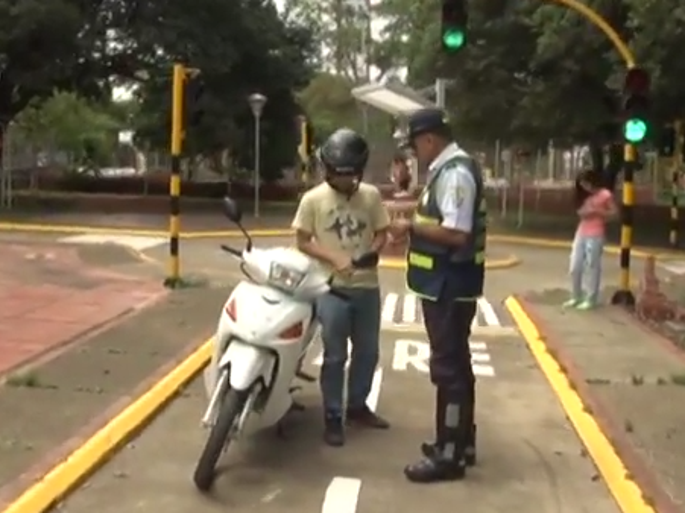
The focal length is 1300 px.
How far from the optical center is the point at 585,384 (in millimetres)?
9509

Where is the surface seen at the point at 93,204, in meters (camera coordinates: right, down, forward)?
(-7.11, -1.50, 36.76)

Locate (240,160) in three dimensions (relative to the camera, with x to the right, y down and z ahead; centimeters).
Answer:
(-309, -293, 3923)

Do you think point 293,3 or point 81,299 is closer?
point 81,299

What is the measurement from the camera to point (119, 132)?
56.4m

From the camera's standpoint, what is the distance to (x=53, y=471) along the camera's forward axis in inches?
259

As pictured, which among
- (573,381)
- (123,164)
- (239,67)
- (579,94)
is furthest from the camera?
(123,164)

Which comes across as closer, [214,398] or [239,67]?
[214,398]

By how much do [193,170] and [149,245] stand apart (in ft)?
80.5

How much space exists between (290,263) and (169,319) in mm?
5825

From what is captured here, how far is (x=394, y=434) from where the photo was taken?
25.8 feet

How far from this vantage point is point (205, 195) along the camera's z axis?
139 ft

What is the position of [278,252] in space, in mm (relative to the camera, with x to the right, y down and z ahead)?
(-326, -19, 6610)

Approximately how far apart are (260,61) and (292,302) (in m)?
29.8

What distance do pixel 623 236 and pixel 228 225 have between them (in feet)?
52.3

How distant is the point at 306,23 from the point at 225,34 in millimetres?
12038

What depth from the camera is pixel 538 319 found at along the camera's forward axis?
13.2 meters

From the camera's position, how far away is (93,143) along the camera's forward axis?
54181mm

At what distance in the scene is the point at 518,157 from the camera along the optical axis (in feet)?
120

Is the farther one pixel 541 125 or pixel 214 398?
pixel 541 125

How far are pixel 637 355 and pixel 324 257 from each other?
16.0 feet

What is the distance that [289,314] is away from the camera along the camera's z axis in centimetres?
651

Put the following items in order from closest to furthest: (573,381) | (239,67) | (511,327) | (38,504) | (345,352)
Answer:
(38,504)
(345,352)
(573,381)
(511,327)
(239,67)
